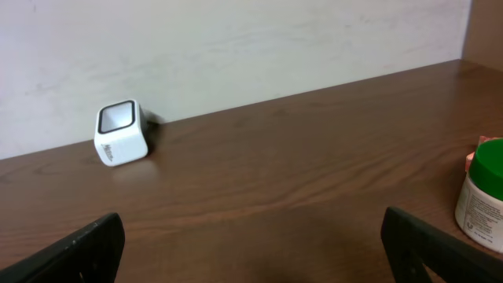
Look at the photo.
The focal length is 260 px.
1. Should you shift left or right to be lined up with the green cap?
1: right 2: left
1
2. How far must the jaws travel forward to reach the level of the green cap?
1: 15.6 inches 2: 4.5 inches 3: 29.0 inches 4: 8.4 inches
2
